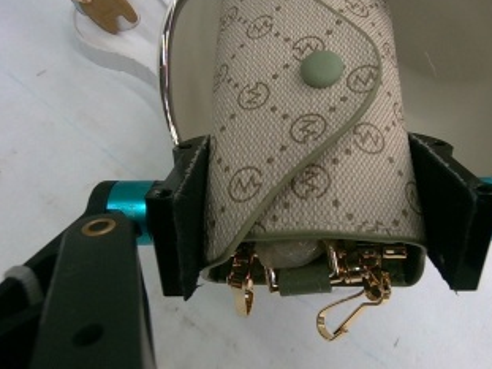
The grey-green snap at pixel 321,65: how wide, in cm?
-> 1.2 centimeters
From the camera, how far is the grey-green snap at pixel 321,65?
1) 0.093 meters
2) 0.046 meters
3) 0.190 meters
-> 1
